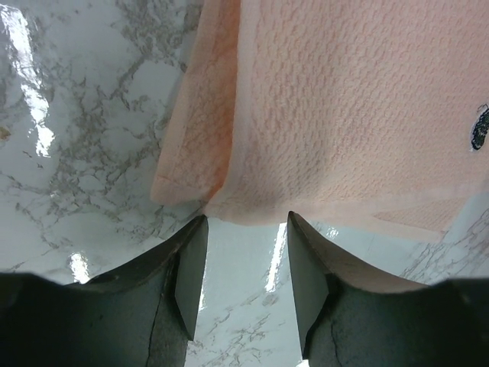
The small black embroidered motif has a depth from the camera of 20.0 cm.
The pale pink towel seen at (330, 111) has a depth from the camera of 14.2 cm.
To be in line with the pale pink towel, the fingertips should slide 4.0 cm right.
